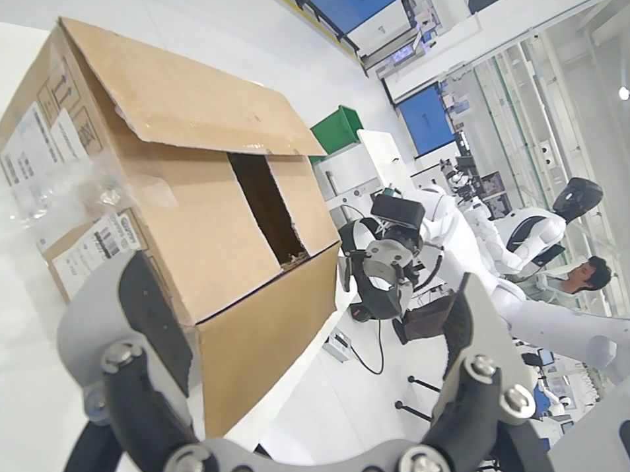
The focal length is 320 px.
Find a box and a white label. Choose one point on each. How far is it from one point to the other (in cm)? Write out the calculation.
Box: at (196, 158), depth ≈ 27.0 cm
White label: at (64, 132), depth ≈ 22.8 cm
Gap across the image ≈ 8.7 cm
Depth gap = 27.0 − 22.8 = 4.2 cm
Distance = √(gap across the image² + depth gap²) = √(8.7² + 4.2²) = 9.7 cm
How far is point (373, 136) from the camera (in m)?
1.817
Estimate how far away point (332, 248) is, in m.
0.434
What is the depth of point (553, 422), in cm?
424.6
